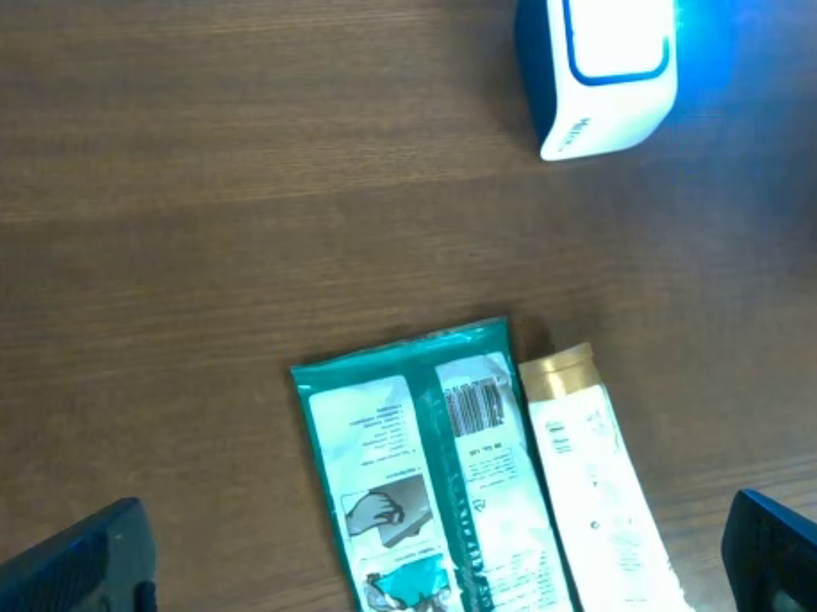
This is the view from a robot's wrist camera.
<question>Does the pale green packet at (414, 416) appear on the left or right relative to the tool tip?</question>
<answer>Pretty sure it's left.</answer>
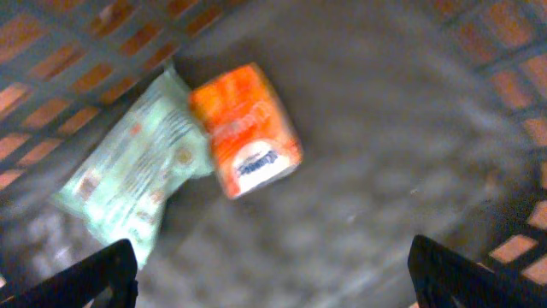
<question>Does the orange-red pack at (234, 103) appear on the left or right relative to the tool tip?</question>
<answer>Pretty sure it's left.</answer>
